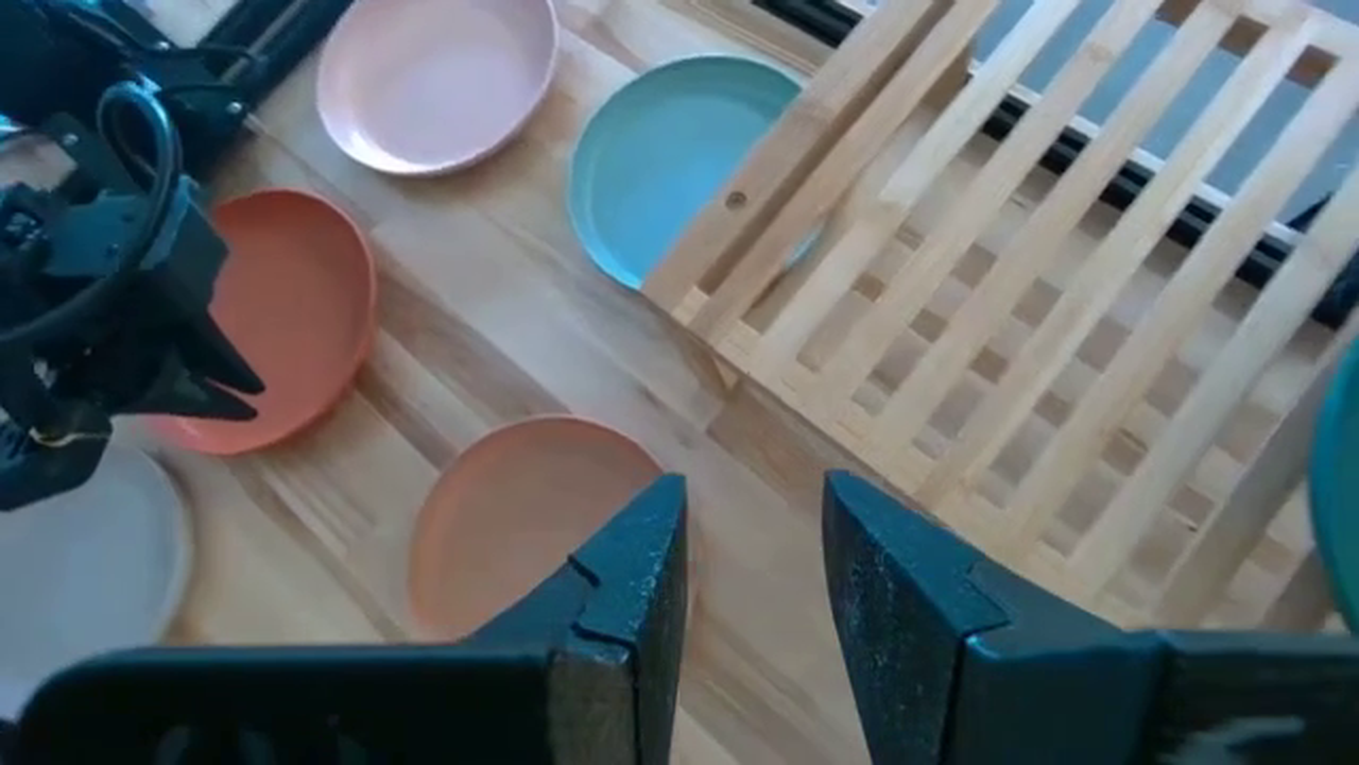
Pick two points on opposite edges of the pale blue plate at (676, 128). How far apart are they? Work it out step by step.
Actual size: about 17.3 cm
Opposite edges: (582, 242), (735, 57)
Size in the image = sqrt((735 - 582)^2 + (242 - 57)^2) = 240 px
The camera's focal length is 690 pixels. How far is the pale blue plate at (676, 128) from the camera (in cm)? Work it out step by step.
Depth = focal length * actual size / size in the image = 690 * 17.3 / 240 = 49.7 cm
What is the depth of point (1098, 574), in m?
0.234
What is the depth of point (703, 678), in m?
0.404
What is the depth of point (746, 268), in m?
0.284
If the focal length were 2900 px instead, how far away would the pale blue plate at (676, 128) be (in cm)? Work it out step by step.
Depth = focal length * actual size / size in the image = 2900 * 17.3 / 240 = 209.0 cm
